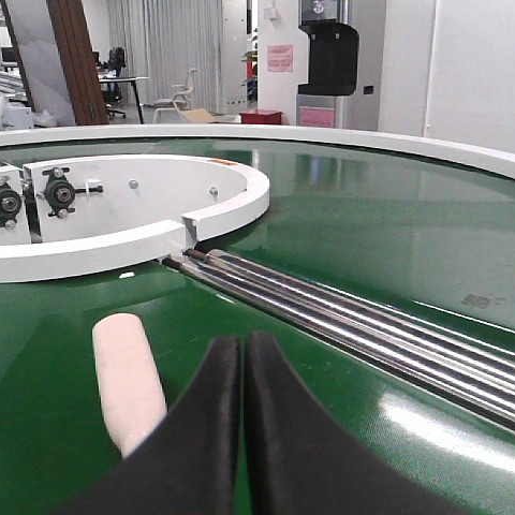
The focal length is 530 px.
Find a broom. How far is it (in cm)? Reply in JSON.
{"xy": [128, 382], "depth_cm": 34.1}
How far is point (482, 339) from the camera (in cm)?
48.7
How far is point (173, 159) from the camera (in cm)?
113.6
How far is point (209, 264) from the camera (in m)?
0.68
